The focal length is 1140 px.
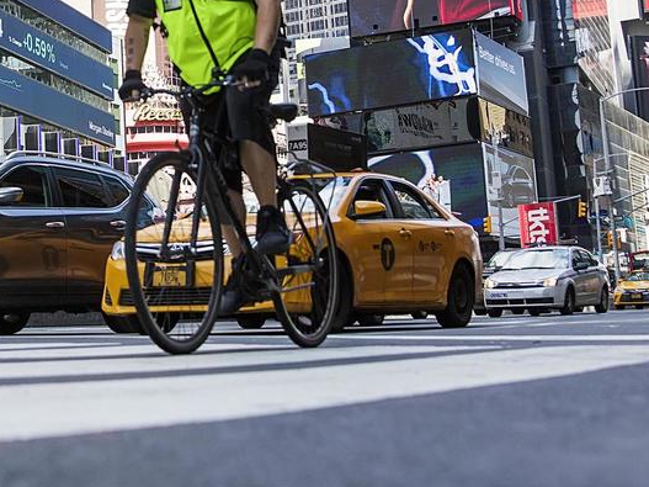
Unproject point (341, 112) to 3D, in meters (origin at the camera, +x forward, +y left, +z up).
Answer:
(63.67, -0.91, 7.26)

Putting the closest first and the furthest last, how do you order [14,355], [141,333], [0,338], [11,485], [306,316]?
[11,485] < [14,355] < [306,316] < [0,338] < [141,333]

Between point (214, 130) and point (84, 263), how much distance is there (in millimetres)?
5460

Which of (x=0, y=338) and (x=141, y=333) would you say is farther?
(x=141, y=333)

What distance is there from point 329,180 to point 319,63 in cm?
5534

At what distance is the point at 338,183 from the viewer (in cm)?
987

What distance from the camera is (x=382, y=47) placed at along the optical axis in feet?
208

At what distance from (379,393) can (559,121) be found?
7735 cm

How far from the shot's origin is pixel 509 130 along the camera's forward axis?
67.1 m

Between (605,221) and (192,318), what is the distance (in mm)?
78572

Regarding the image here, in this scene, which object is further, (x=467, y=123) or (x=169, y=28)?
(x=467, y=123)

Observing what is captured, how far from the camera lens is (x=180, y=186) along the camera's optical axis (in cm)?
475

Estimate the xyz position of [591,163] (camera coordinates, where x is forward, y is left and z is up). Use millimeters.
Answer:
(77828, -17117, 5435)

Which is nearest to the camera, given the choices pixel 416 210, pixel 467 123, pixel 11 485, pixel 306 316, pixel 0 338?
pixel 11 485

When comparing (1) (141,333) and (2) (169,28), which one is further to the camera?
(1) (141,333)

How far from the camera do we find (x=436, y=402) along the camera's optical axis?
223 cm

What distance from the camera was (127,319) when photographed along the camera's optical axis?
30.7 ft

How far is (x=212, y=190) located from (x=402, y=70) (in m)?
59.0

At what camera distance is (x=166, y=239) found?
477 centimetres

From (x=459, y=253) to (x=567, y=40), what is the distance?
2887 inches

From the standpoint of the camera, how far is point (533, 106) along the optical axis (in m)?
73.3

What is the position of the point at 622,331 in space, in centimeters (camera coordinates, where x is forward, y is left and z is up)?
(727, -174, -49)

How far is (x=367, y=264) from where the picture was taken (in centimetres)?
957
